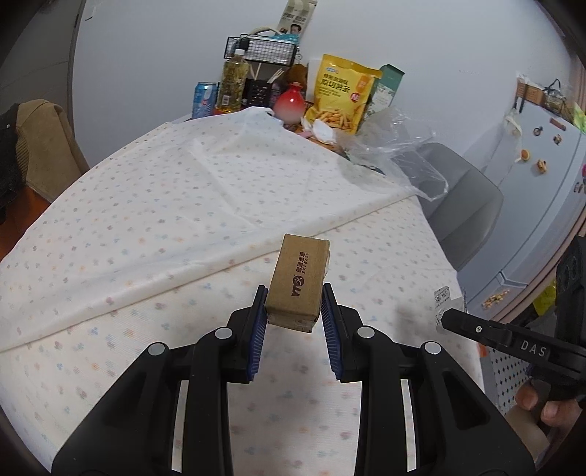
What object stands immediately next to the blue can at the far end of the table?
A bottle stands immediately next to the blue can.
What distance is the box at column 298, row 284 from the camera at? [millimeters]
The box at column 298, row 284 is at a depth of 108 millimeters.
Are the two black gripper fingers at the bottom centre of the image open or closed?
Open, with the fingertips apart.
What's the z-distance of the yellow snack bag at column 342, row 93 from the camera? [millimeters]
The range from the camera to the yellow snack bag at column 342, row 93 is 618 millimeters.
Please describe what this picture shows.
The picture shows black gripper jaws and a small brown box in front of a table with a pale patterned covering, with various household items at its far end and chairs nearby.
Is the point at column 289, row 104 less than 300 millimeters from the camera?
No.
